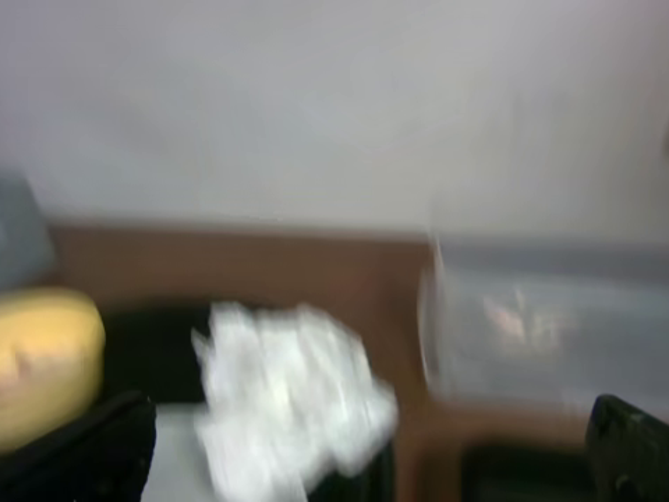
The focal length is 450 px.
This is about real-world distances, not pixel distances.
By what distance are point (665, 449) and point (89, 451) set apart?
0.303 feet

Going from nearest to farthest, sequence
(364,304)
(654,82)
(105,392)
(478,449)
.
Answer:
(478,449) < (105,392) < (364,304) < (654,82)

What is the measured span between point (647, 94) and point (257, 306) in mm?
517

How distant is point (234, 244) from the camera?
1.956 feet

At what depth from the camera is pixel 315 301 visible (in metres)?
0.473

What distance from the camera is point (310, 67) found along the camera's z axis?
0.553m

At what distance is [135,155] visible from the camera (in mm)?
634

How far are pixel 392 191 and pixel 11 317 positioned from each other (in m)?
0.430

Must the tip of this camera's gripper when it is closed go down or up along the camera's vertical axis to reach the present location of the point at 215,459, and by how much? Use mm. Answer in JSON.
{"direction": "down", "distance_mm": 84}

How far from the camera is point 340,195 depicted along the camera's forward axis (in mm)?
623

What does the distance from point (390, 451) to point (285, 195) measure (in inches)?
16.55

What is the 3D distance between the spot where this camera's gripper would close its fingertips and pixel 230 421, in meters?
0.201

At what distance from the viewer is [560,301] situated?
36.6cm

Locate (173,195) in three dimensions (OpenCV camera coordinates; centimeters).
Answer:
(-22.5, -7.8, 65.5)

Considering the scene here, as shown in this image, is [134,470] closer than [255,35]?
Yes

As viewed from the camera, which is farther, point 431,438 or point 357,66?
point 357,66

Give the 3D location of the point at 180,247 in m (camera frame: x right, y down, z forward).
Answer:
(-0.195, -0.005, 0.593)

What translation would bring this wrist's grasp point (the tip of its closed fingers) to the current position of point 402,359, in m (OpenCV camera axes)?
(0.052, 0.059, 0.294)

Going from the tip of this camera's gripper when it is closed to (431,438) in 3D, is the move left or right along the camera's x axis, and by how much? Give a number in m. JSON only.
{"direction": "right", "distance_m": 0.061}

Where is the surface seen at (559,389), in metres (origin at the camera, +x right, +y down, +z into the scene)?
(0.174, 0.107, 0.337)

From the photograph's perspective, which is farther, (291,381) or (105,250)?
(105,250)

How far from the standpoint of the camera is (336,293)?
487 millimetres

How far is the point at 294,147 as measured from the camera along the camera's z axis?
1.969 feet

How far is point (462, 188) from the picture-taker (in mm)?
595

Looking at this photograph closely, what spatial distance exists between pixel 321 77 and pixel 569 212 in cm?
37.2

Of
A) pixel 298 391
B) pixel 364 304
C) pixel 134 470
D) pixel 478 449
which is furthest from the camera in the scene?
pixel 364 304

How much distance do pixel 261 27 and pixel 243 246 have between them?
0.874 ft
